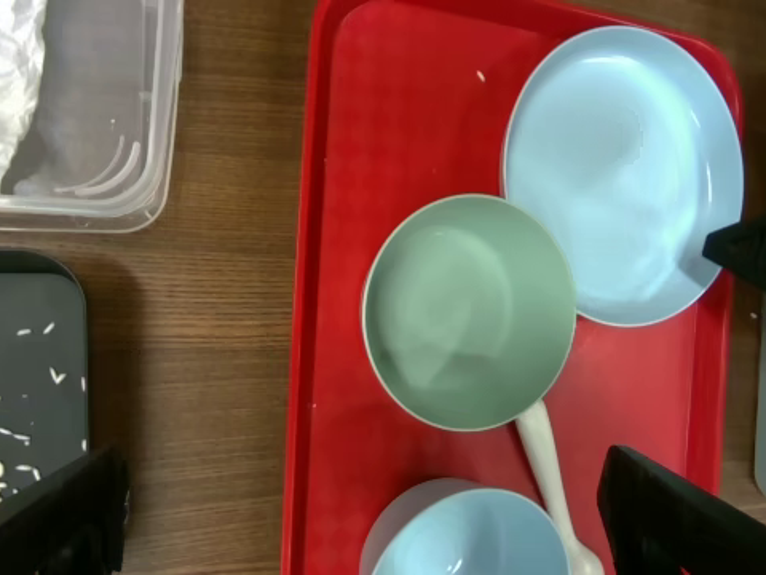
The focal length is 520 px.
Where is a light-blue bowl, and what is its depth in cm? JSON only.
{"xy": [461, 527], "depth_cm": 29.6}
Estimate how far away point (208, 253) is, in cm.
27.0
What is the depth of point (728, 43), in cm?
36.6
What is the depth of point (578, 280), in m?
0.330
